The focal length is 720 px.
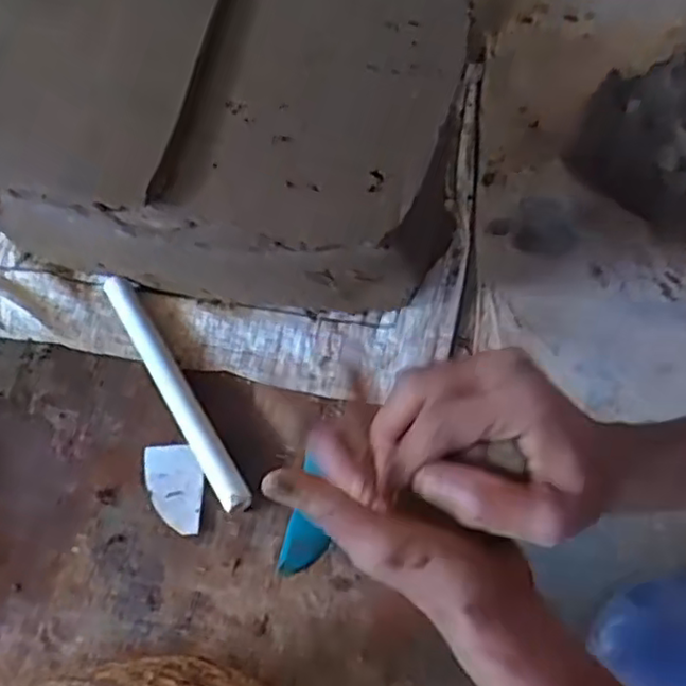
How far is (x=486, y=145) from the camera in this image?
775mm

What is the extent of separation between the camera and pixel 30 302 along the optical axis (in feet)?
2.349

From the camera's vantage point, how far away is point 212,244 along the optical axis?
58.5 centimetres

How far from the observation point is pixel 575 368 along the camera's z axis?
0.665 m

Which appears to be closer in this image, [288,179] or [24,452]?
[288,179]

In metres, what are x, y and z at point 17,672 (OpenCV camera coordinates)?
(-0.263, 0.266, 0.576)

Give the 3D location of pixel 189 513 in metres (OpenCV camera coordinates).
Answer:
(-0.134, 0.148, 0.622)

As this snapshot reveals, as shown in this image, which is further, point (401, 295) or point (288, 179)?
point (401, 295)

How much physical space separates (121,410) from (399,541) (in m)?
0.411

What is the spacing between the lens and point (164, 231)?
57.1cm

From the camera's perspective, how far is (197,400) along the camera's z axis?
645 millimetres

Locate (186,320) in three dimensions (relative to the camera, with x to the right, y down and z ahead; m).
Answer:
(-0.154, -0.022, 0.697)

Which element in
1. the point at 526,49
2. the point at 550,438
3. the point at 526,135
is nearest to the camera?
the point at 550,438

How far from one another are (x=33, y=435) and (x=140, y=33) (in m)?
0.404

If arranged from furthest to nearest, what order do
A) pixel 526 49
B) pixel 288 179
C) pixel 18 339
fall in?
pixel 526 49
pixel 18 339
pixel 288 179

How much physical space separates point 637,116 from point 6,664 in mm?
754

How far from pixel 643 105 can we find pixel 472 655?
57.9 cm

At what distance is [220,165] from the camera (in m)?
0.568

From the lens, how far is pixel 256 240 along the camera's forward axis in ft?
1.849

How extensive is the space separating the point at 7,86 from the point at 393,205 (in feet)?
1.135

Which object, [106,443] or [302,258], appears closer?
[302,258]

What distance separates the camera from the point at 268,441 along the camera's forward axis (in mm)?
643

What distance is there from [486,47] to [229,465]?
55.7cm
